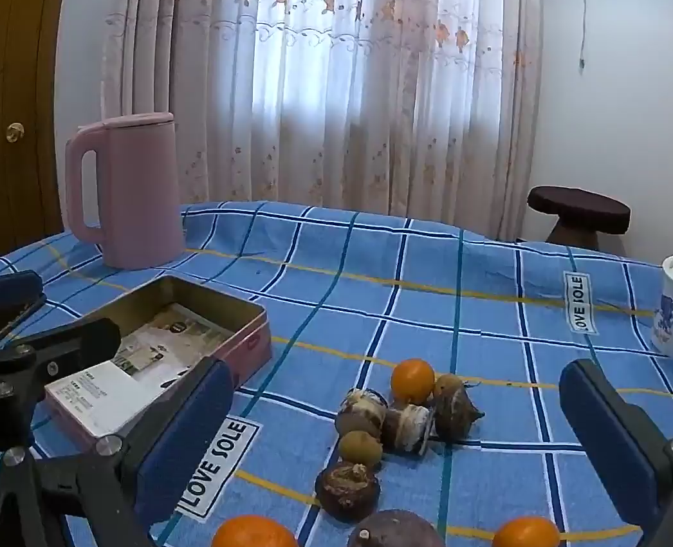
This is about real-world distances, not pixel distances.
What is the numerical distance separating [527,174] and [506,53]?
85.1 cm

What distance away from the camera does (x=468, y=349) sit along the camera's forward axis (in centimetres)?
37.2

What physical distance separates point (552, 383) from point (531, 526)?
0.590 ft

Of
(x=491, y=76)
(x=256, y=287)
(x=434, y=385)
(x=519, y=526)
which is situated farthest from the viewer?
(x=491, y=76)

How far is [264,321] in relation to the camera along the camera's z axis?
35.0 cm

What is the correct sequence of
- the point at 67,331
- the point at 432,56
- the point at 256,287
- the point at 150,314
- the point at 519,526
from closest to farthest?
the point at 67,331, the point at 519,526, the point at 150,314, the point at 256,287, the point at 432,56

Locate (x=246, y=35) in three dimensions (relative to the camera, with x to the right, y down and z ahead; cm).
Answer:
(-30.9, -72.9, 105.4)

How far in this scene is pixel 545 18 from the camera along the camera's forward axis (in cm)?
196.1

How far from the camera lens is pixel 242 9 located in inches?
40.06

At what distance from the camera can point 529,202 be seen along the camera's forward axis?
1978mm

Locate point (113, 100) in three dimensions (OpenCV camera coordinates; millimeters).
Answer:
(-629, -448, 881)

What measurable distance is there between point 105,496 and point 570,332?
455 millimetres

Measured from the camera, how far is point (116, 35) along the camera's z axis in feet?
2.642

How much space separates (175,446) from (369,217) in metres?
0.508

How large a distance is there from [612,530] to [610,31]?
2.714 m

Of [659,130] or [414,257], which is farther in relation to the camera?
[659,130]

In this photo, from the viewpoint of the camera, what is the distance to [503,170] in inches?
86.10

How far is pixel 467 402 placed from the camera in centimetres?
26.6

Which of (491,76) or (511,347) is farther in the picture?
(491,76)

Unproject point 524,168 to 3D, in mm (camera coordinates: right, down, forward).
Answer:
(1218, -680, 2304)

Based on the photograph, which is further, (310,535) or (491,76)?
(491,76)

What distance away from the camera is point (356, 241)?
0.541 metres

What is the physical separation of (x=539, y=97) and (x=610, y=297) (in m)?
2.373
